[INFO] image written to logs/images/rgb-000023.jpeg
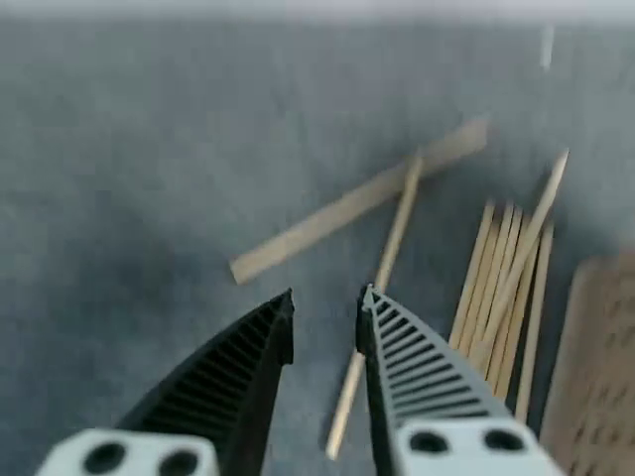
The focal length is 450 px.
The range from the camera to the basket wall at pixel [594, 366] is 206 mm.
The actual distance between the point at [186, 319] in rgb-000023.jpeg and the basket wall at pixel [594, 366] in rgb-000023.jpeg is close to 215 mm.
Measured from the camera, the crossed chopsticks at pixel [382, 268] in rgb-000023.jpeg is 269 mm away.
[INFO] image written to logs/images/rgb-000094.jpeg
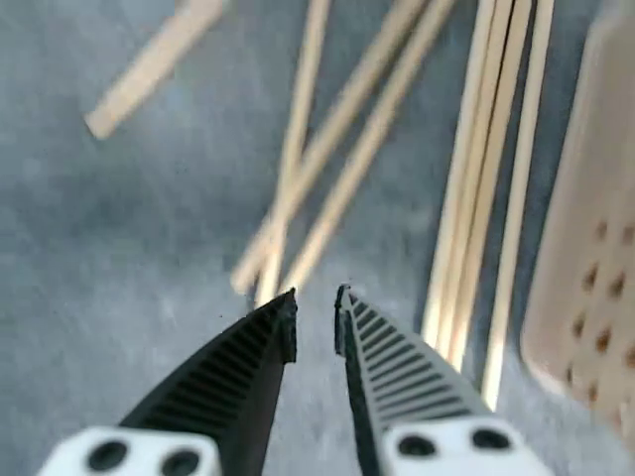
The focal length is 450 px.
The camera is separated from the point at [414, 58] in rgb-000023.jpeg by 351 mm.
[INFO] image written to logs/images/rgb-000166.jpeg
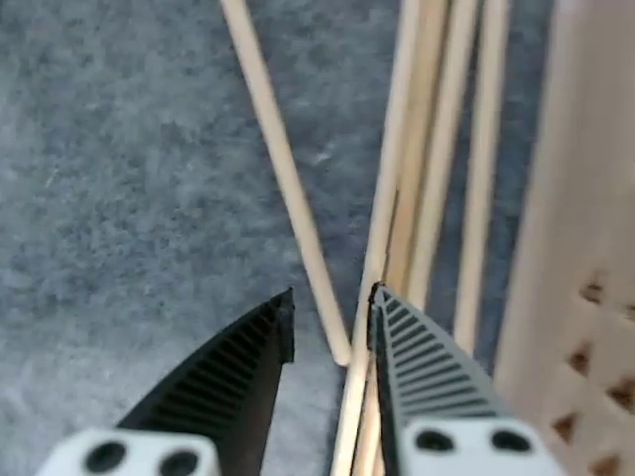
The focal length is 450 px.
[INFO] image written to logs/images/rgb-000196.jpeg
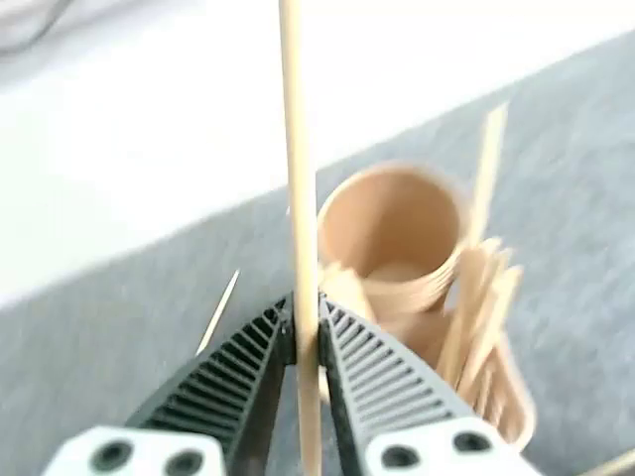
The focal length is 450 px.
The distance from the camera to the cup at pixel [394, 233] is 273 mm.
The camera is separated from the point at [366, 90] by 485 mm.
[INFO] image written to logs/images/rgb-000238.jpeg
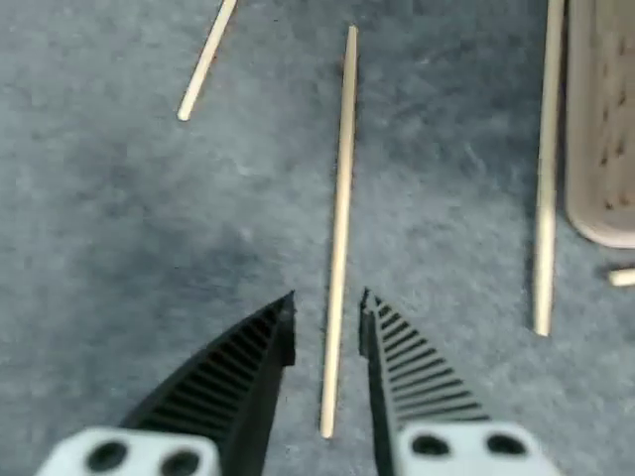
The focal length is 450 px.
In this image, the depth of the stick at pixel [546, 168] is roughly 188 mm.
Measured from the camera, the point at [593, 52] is 180 mm away.
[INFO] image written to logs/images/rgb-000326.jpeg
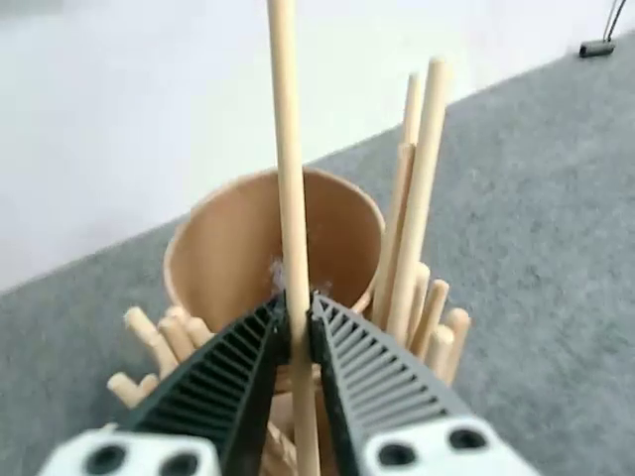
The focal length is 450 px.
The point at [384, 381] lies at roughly 93 mm from the camera.
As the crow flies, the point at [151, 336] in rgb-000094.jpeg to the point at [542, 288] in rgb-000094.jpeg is 157 mm.
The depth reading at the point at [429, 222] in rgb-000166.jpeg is 129 mm.
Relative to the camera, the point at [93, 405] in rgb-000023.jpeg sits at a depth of 251 mm.
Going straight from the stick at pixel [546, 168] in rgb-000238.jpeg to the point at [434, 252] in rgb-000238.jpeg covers 57 mm.
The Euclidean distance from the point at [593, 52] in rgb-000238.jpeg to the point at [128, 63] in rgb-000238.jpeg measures 235 mm.
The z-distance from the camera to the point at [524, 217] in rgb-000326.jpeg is 383 mm.
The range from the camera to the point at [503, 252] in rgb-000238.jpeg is 191 mm.
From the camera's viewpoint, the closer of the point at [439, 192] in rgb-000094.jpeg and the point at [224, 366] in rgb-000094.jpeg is the point at [224, 366] in rgb-000094.jpeg.
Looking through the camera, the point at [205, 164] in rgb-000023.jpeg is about 324 mm away.
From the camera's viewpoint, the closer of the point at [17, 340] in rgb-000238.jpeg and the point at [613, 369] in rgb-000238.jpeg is the point at [613, 369] in rgb-000238.jpeg.
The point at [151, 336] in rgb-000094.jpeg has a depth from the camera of 189 mm.
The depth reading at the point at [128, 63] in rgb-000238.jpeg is 258 mm.
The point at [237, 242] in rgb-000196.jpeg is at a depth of 485 mm.
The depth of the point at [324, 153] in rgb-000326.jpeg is 476 mm.
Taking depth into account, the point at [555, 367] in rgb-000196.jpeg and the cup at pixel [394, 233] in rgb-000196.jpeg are 170 mm apart.
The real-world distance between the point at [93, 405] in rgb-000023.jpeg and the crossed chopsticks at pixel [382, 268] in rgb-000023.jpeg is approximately 181 mm.
